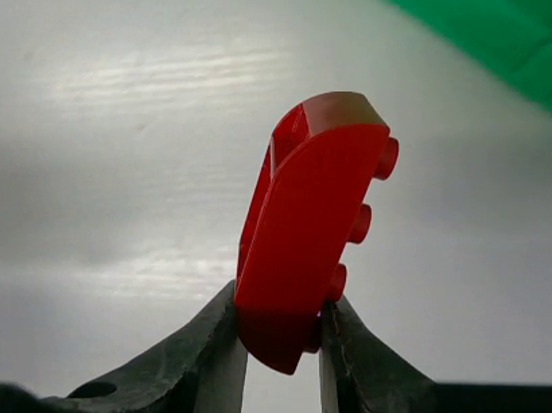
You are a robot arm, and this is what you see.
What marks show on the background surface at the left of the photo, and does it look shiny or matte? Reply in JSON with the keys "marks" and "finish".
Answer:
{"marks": "faint pale streaks of reflected light", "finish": "shiny"}
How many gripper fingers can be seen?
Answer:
There are two gripper fingers.
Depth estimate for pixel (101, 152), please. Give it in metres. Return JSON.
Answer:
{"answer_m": 0.280}
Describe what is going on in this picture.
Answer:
Two dark gripper fingers are holding a red toy building brick with a curved end and round studs along one side. Behind it is a shiny pale grey surface, with something green in the top right corner.
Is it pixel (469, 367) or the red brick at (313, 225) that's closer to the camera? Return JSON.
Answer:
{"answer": "red brick at (313, 225)"}
